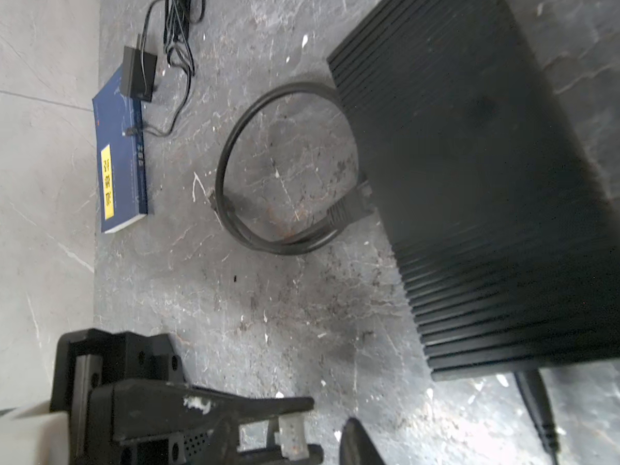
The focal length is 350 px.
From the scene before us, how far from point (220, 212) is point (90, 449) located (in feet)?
0.486

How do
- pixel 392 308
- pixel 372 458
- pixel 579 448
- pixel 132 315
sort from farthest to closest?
pixel 132 315
pixel 392 308
pixel 579 448
pixel 372 458

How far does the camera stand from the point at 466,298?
124 mm

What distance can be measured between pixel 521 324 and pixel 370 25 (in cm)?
12.2

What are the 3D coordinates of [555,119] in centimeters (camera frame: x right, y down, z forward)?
(7.2, -3.1, 10.7)

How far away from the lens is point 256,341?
25.0cm

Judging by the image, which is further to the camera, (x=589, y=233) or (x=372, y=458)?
(x=589, y=233)

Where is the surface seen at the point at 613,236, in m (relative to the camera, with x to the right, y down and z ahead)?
(0.081, 0.001, 0.098)

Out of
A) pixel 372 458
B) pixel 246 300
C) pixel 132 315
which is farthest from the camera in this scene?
pixel 132 315

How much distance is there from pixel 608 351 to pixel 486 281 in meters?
0.034

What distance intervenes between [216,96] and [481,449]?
27.9cm

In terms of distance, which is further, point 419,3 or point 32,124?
point 32,124

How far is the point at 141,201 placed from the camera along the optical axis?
1.294ft

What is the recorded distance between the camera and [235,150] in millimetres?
269

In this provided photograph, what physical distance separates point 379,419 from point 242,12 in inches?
10.72

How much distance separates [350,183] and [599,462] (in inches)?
5.53

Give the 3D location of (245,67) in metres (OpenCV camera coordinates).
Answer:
(-0.049, -0.116, 0.259)

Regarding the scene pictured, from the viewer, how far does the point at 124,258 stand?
1.496ft

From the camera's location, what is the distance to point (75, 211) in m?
0.616

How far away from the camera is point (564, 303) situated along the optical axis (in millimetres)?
105

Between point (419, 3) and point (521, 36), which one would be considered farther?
point (419, 3)

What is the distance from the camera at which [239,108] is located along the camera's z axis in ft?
0.868

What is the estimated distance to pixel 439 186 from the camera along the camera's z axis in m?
0.130
